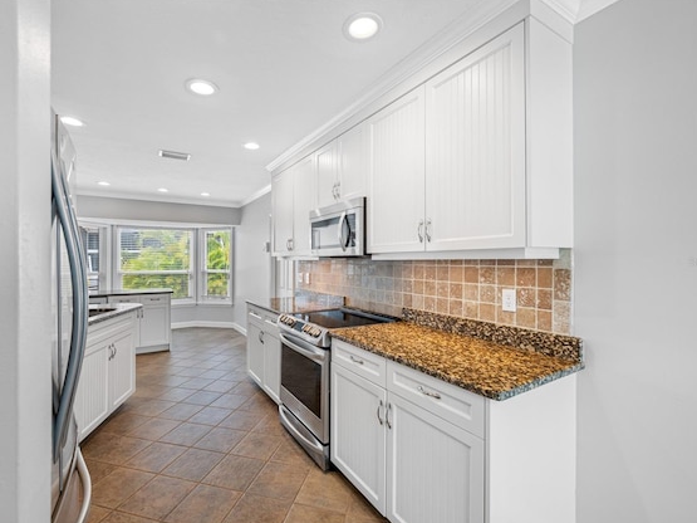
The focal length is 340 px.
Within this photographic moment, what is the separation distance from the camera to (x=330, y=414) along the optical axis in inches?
83.2

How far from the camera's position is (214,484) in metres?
2.04

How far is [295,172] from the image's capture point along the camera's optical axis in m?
3.29

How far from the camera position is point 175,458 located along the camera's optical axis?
2.30 meters

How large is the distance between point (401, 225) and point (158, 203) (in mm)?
5241

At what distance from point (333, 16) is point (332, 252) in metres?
1.50

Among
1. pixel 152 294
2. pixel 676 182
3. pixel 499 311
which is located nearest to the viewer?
pixel 676 182

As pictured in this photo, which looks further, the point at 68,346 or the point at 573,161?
the point at 573,161

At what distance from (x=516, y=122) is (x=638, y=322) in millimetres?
938

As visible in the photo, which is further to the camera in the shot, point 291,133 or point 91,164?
point 91,164

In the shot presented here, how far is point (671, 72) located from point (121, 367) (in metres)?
3.90

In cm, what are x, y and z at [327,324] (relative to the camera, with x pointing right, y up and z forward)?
(-16, -46, 247)

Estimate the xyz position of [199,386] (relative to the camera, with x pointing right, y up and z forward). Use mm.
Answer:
(-1629, -1354, 3618)

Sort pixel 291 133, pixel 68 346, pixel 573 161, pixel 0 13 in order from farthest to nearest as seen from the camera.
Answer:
pixel 291 133
pixel 573 161
pixel 68 346
pixel 0 13

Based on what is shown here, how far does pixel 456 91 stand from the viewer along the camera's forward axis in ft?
5.54

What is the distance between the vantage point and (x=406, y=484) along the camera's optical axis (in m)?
1.57

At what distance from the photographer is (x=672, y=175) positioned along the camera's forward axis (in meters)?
1.34

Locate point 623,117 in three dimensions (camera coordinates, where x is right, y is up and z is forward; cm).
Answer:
(111, 59, 145)

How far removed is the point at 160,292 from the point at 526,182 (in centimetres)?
513

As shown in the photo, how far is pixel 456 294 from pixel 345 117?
1471mm

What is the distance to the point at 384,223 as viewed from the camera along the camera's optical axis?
84.7 inches

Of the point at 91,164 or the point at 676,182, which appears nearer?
the point at 676,182

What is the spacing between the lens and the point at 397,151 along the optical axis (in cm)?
205
